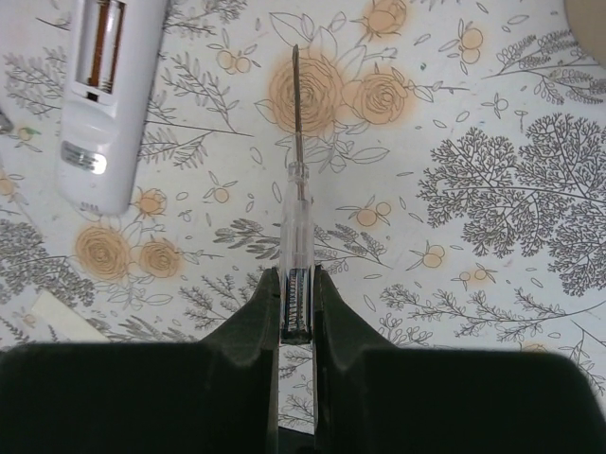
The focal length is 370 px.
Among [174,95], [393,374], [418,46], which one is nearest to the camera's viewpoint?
[393,374]

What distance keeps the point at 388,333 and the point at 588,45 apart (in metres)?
0.19

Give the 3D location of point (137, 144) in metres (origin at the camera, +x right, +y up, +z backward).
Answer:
(-0.098, 0.052, -0.220)

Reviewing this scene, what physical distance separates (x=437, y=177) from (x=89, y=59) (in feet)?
0.65

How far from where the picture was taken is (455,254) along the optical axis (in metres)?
0.22

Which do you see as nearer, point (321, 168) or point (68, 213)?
point (321, 168)

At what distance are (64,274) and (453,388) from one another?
0.967 feet

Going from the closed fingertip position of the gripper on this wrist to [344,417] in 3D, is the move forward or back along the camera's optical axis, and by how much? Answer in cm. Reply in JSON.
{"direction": "back", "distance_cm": 9.4}

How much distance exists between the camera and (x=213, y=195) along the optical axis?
9.03 inches

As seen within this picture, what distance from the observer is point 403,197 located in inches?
8.44

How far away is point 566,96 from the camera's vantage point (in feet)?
0.62

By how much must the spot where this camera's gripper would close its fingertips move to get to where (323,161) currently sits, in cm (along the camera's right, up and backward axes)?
(1.3, 5.9, -6.5)

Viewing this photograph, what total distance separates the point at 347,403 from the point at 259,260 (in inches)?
7.52

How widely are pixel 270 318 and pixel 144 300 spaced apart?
19.7cm

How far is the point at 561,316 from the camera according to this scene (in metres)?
0.22

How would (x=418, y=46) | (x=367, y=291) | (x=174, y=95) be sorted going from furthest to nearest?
(x=367, y=291) → (x=174, y=95) → (x=418, y=46)

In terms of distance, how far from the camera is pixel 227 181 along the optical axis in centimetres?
22.5

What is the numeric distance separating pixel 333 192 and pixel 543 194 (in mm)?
116

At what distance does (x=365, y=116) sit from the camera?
0.668 ft

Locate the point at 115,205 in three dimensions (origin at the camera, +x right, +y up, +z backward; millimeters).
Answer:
(-116, 16, -229)

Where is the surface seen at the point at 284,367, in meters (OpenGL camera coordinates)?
(-0.013, -0.096, -0.262)

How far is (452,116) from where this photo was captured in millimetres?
198

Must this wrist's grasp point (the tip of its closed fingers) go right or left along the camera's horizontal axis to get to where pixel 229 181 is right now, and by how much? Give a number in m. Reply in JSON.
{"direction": "left", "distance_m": 0.043}

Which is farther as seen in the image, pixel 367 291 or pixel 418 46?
pixel 367 291

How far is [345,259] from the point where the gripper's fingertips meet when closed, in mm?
86

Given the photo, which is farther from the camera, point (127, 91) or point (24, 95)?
point (24, 95)

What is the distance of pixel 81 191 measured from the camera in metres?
0.22
